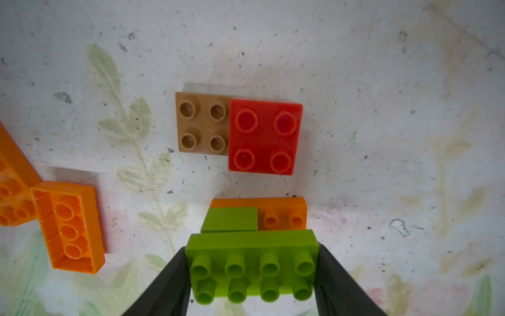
Q: If this photo were printed on thin paper and viewed through the back against a light, would the brown brick @ (202, 121) appear to the left or right of the orange brick @ (283, 212)?
A: right
Q: If a sheet were pulled sideways across the picture so it covered the orange brick @ (283, 212) before the brown brick @ (202, 121), which side would it come from, right or left?
A: right
Q: Using top-left origin pixel coordinates, which of the green oblong lego brick @ (253, 270) or the brown brick @ (202, 121) has the maximum vertical coordinate?
A: the green oblong lego brick
